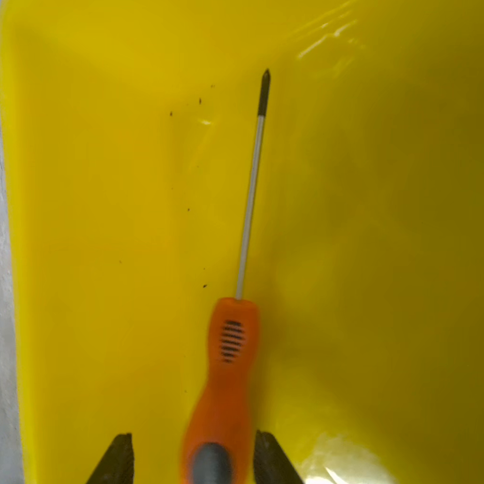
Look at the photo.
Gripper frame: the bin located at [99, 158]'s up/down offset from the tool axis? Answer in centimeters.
Up 6.5 centimetres
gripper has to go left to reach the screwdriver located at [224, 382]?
No
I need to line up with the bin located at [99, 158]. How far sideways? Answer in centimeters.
Left 3.7 centimetres
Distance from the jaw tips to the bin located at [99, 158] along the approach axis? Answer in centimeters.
6.6 centimetres
